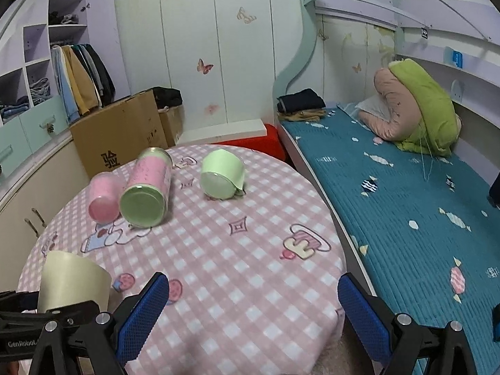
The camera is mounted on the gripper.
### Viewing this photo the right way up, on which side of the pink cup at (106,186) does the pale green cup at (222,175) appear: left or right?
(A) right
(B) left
A

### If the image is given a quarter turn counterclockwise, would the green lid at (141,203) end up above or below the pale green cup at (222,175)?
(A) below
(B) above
A

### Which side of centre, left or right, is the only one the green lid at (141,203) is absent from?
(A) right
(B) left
A

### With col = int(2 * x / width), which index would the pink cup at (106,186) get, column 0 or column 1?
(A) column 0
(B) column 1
A

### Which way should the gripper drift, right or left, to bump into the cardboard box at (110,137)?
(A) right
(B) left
B

